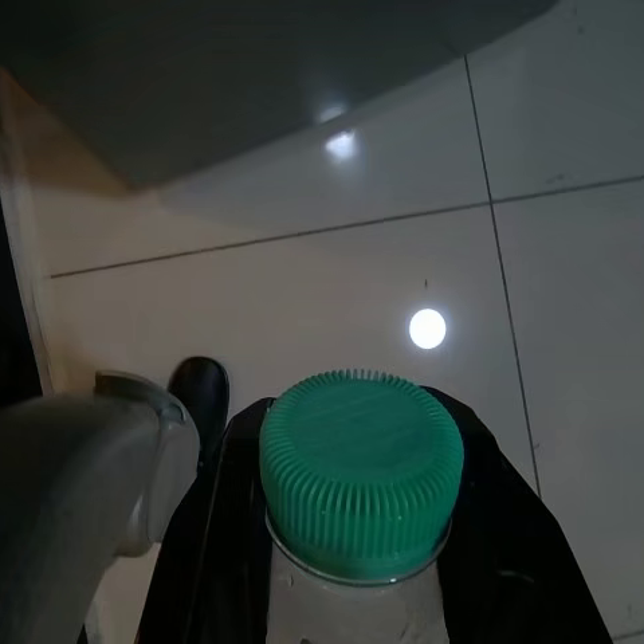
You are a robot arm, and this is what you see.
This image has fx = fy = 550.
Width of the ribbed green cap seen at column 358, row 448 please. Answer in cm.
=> Best guess: 2.5 cm.
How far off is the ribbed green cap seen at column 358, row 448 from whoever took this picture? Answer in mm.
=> Maybe 70 mm.
